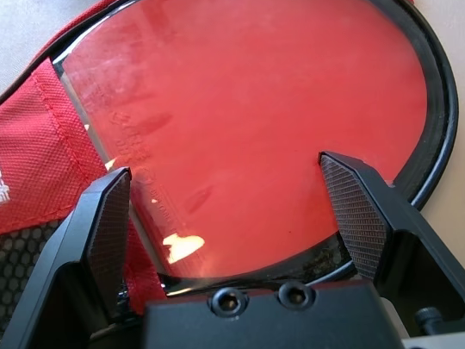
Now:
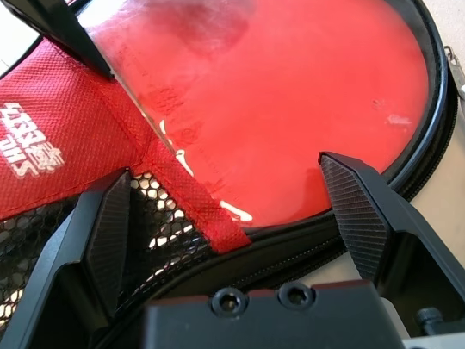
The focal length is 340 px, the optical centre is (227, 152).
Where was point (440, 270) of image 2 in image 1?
on the gripper
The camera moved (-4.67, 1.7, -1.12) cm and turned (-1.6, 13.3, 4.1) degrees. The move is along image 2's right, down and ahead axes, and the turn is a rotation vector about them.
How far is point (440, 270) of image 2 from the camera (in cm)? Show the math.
Same point in image 1: it moves with the camera, so can't triangulate
Depth ≈ 6.9 cm
